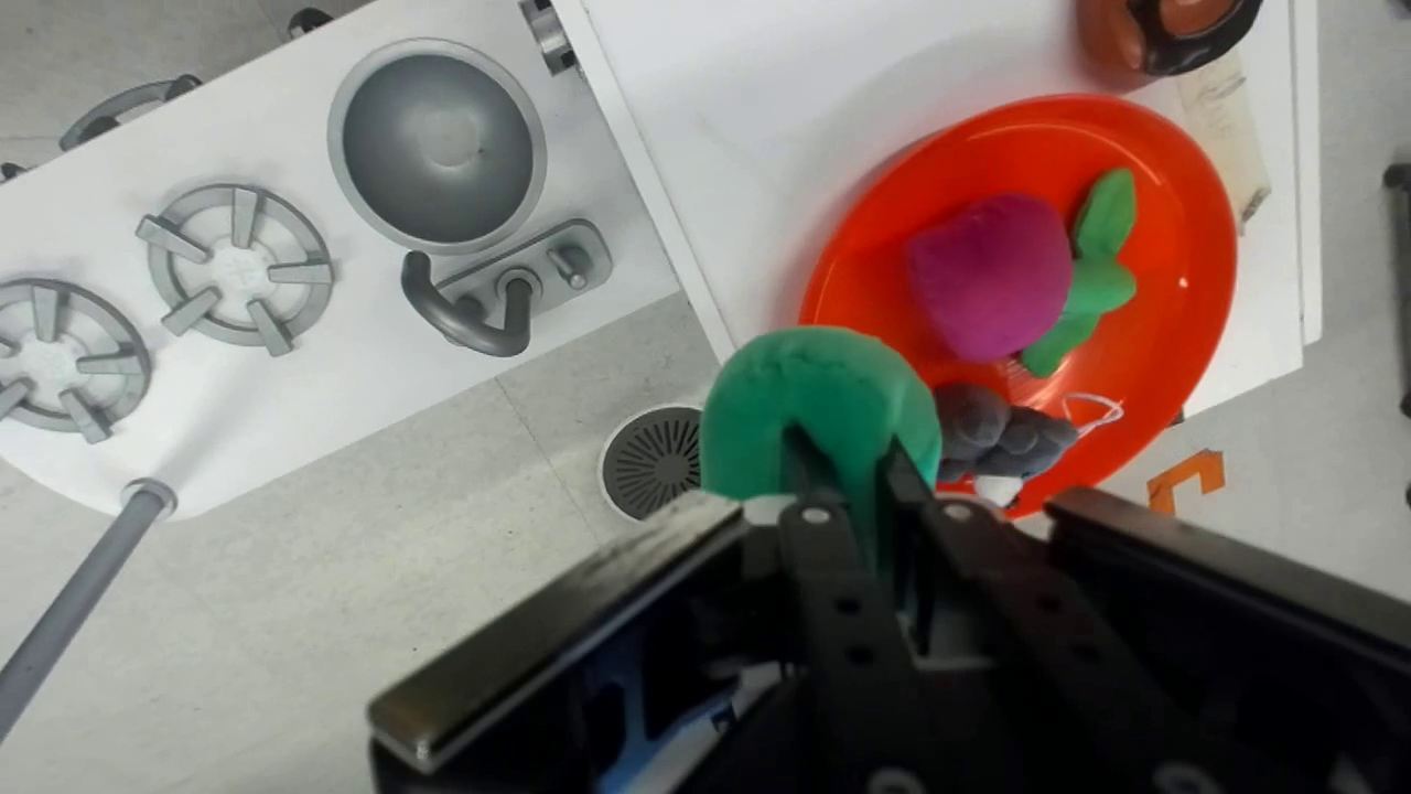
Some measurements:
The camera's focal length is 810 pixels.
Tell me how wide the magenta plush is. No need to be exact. 55 millimetres.
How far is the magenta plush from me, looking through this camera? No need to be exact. 280 millimetres.
